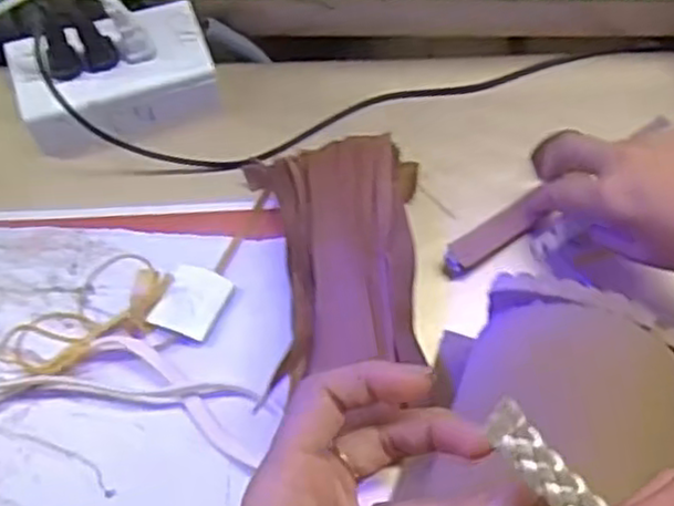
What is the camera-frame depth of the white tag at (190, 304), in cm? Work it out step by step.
Opposite edges: (210, 269), (172, 334)
Actual size across the line of sight ≈ 4.4 cm
Apparent size = √((210 - 172)² + (334 - 269)²) = 75 px
Focal length ≈ 770 px
Distance from the camera = focal length · actual size / apparent size = 770 · 4.4 / 75 = 45.2 cm
